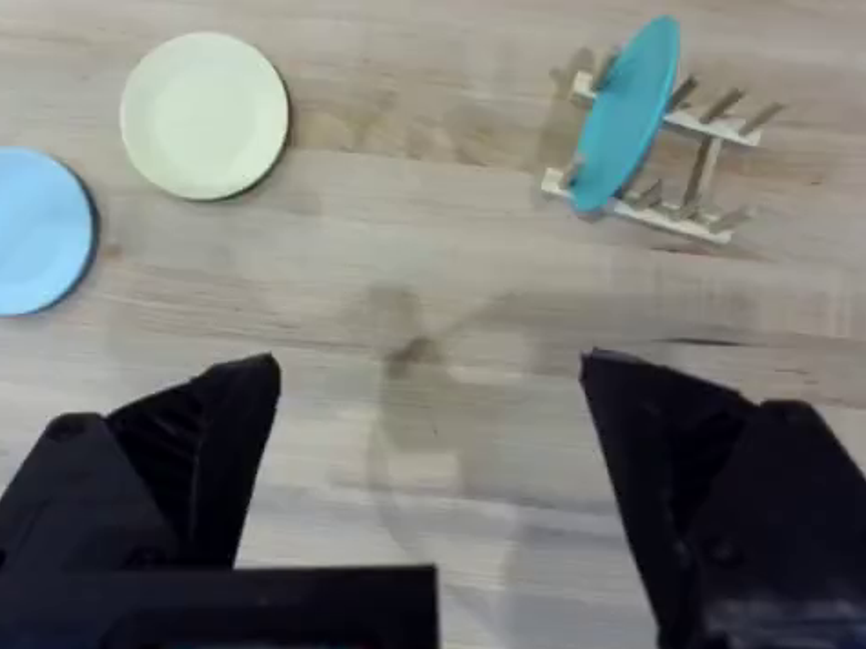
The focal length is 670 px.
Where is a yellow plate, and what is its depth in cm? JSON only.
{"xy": [205, 97], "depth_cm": 45.5}
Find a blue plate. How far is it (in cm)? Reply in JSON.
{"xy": [10, 212], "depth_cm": 45.7}
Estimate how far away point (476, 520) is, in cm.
44.5
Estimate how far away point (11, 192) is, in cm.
45.7
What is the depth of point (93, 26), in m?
0.464
